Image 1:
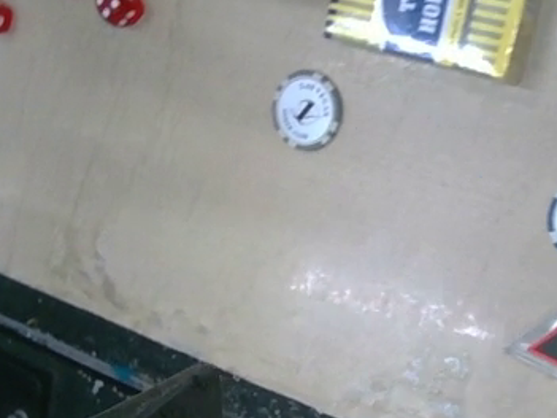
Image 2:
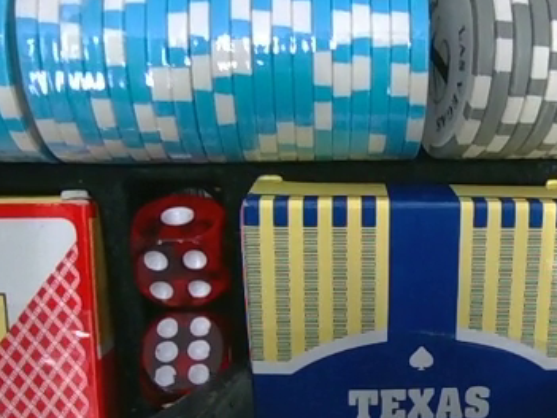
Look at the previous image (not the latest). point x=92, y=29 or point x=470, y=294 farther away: point x=92, y=29
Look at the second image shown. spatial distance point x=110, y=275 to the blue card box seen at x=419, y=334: 7 cm
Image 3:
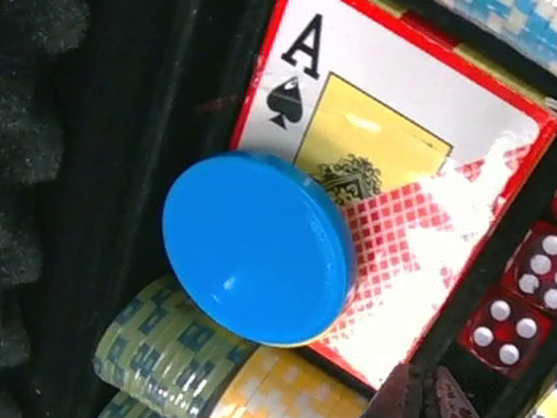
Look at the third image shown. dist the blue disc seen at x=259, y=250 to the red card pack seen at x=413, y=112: 5 cm
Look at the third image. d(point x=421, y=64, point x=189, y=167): 6 cm
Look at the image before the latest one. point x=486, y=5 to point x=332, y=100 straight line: 3 cm
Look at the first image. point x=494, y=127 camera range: 31 cm
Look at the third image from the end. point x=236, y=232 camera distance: 40 cm
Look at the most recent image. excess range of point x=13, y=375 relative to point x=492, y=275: 7 cm
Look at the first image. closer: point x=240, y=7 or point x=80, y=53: point x=240, y=7
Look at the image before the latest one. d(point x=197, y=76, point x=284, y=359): 5 cm
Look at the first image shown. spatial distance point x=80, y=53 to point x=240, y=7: 12 cm
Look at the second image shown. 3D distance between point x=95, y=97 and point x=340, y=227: 5 cm
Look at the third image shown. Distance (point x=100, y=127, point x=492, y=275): 10 cm
